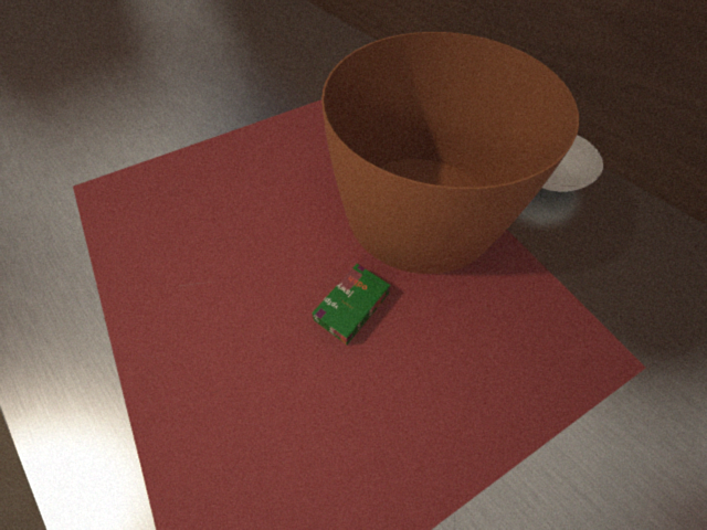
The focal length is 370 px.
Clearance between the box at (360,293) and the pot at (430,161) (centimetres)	2.2 centimetres
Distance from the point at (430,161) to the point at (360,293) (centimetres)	20.8 centimetres
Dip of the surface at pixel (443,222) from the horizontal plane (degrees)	84 degrees
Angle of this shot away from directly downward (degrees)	32 degrees
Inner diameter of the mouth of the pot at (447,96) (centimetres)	19.6 centimetres
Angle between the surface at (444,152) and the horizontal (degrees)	79 degrees
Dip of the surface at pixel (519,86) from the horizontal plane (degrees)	85 degrees
